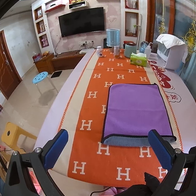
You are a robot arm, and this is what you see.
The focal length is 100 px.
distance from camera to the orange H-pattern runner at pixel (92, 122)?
Looks like 38.4cm.
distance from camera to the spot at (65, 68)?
Looks like 232.0cm.
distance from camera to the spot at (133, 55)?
Looks like 66.8cm.
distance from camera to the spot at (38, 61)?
Looks like 205.4cm.
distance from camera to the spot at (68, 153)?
Looks like 29.7cm.
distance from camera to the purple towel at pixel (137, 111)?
Looks like 38.9cm.
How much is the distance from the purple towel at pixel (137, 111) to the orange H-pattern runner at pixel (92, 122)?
The distance is about 20.0cm.
